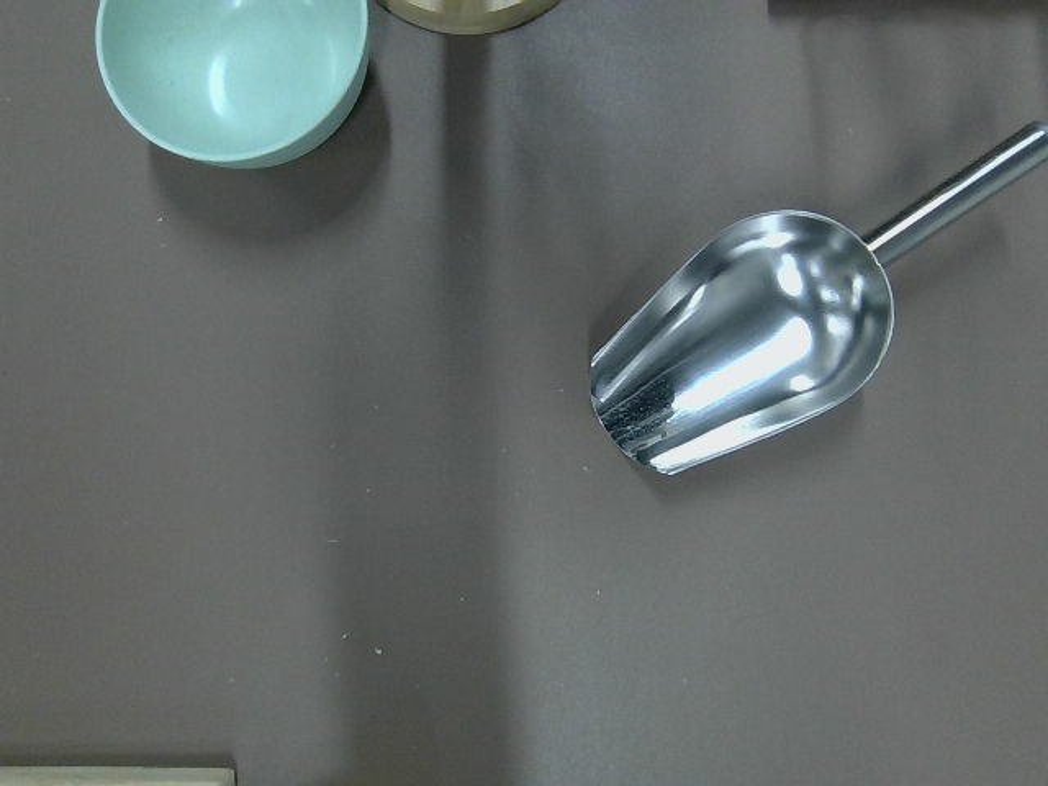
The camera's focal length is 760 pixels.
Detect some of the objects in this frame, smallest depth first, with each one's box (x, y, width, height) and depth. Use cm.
1. metal scoop: [591, 123, 457, 352], 36.9 cm
2. mint green bowl: [95, 0, 273, 169], 41.6 cm

